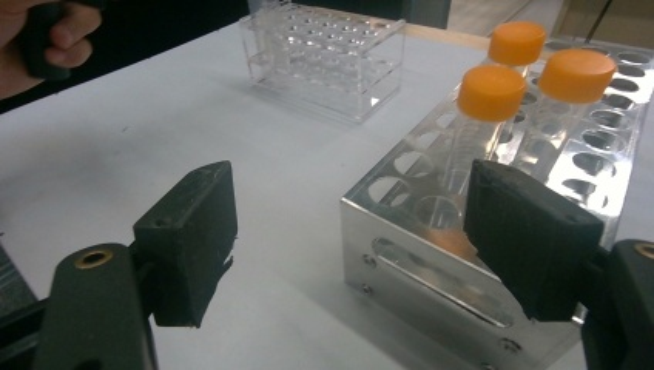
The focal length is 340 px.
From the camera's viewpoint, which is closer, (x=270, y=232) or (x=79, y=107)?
(x=270, y=232)

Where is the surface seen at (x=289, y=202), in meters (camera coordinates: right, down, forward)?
(-0.029, 0.014, 0.257)

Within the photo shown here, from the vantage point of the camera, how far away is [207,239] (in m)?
0.082

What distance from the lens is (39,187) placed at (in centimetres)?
28.8

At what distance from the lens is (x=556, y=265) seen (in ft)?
0.234

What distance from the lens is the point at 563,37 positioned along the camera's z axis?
131.8 cm

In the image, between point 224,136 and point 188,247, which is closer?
point 188,247

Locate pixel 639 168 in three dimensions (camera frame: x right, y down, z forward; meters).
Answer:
(0.243, -0.012, 0.259)

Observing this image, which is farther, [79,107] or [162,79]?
[162,79]

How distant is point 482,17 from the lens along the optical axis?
98.07 inches

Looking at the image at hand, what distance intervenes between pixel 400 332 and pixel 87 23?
349mm

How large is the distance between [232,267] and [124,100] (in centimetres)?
28.7

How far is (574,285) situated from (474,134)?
0.068 m

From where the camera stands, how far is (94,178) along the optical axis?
11.51 inches

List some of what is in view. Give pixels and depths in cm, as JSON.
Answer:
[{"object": "metal rack", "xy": [431, 255], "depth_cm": 13.8}]

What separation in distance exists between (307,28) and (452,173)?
0.237 metres

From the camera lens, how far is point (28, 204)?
27.5cm

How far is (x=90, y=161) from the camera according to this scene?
311mm
